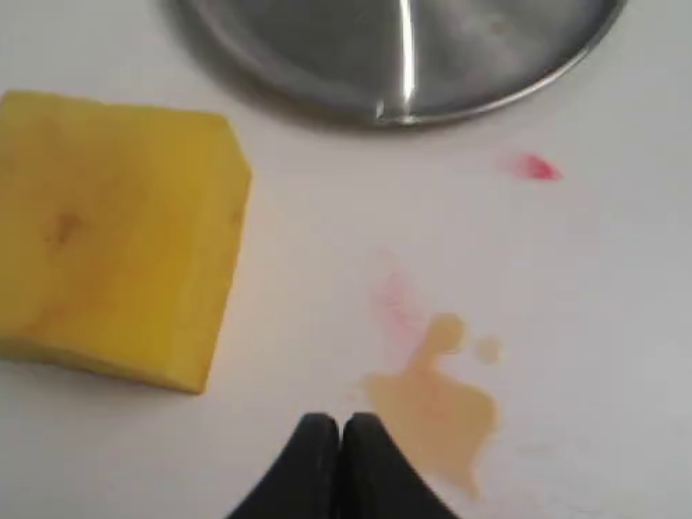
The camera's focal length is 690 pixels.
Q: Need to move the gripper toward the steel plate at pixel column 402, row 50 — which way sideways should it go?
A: right
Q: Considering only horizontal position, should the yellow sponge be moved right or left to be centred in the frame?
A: right
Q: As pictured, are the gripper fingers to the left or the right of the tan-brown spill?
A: left
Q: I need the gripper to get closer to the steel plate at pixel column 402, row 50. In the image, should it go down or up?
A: up
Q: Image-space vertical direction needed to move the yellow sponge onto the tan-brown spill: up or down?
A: down
